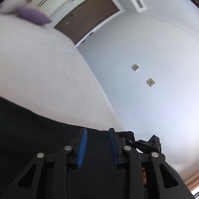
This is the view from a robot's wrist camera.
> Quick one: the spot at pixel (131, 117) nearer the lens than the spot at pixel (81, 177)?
No.
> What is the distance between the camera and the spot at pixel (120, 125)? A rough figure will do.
0.4 meters.
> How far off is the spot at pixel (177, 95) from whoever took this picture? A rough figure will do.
1.1 meters.
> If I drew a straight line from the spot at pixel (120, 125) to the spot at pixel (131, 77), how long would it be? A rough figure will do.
1.3 meters.
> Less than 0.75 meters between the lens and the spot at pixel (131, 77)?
No.
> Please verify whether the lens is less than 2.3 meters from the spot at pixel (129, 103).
Yes.
